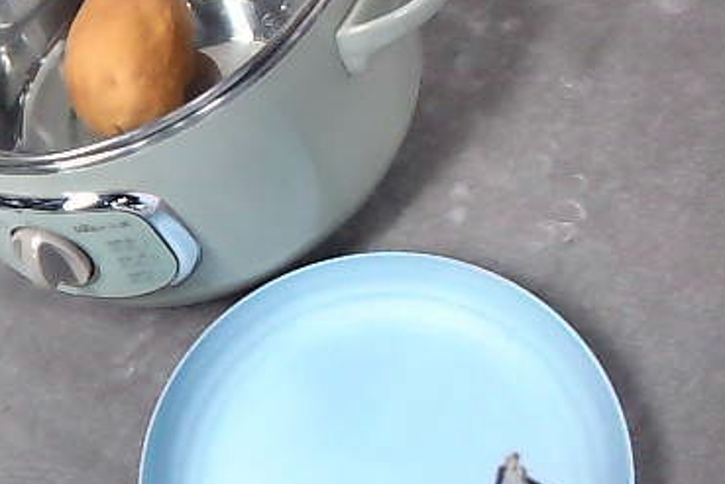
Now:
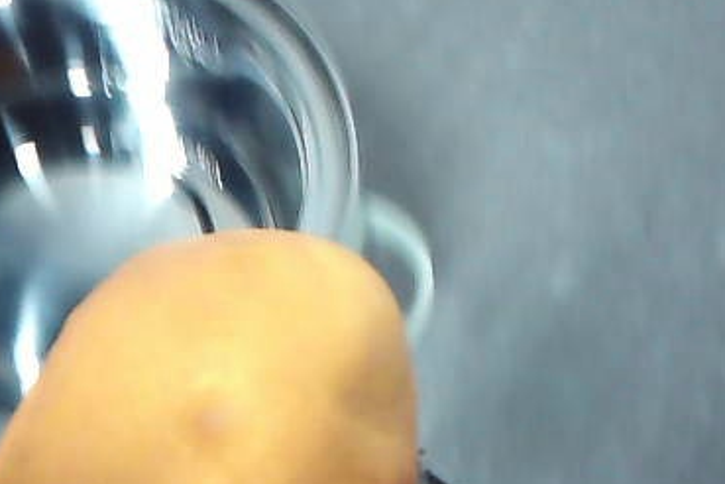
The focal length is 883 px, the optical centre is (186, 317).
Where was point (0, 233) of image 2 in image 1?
hidden
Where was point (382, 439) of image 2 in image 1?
moved
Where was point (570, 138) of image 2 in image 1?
out of view
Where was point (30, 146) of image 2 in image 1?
hidden
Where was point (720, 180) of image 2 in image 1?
out of view
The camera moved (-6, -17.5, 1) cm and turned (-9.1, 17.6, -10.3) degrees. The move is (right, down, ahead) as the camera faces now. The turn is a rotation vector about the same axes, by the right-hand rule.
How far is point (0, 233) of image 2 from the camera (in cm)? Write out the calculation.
Match in image 1: hidden, so can't triangulate
Depth by eye ≈ 44.8 cm
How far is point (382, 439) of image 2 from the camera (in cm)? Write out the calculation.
Match in image 1: it moved, so can't triangulate
Depth by eye ≈ 10.9 cm
